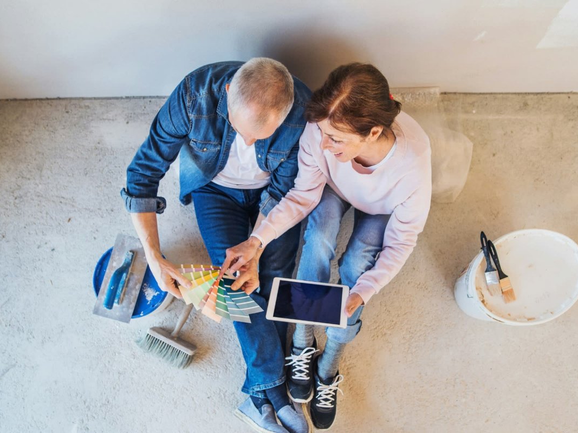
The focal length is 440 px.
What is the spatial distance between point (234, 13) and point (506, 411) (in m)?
1.55

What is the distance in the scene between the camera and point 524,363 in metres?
1.50

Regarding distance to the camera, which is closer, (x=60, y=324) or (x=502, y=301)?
(x=502, y=301)

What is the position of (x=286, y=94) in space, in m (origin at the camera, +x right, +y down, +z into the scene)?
(0.00, -0.29, 1.07)

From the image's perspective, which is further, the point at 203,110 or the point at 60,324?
the point at 60,324

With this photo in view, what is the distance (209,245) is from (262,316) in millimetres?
287

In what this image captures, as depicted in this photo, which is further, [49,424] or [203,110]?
[49,424]

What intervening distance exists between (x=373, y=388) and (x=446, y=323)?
1.14ft

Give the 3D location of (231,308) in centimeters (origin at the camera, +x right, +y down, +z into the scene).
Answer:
(-17, 27, 132)

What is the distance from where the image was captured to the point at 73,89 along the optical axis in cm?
178

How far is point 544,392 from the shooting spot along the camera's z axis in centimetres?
147

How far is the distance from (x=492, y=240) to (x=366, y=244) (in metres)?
0.59

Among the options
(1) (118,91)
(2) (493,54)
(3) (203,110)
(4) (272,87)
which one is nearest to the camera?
(4) (272,87)

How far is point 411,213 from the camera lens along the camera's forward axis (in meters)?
1.21

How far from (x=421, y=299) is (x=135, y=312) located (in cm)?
100

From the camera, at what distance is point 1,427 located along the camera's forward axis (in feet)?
5.09

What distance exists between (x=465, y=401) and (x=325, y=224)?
783mm

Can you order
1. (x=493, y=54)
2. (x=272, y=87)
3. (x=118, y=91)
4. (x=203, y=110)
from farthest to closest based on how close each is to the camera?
(x=118, y=91), (x=493, y=54), (x=203, y=110), (x=272, y=87)

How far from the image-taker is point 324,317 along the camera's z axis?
4.10ft

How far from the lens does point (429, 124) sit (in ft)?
5.38

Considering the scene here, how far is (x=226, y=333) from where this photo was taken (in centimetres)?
160

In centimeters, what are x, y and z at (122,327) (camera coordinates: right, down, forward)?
(-59, 40, 162)

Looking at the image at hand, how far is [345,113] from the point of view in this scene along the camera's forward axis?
1013 mm
